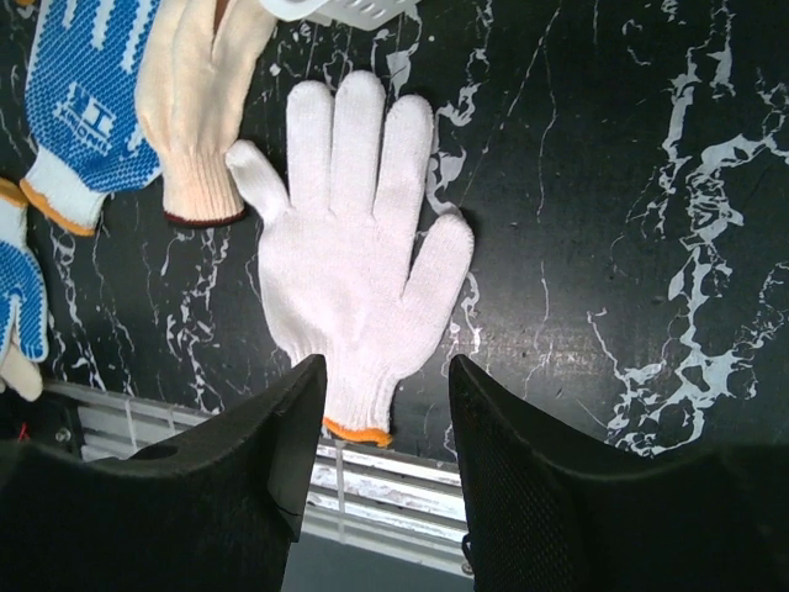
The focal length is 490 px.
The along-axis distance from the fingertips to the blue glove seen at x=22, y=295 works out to 19.6cm.
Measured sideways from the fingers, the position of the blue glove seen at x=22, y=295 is 32.9cm to the left.
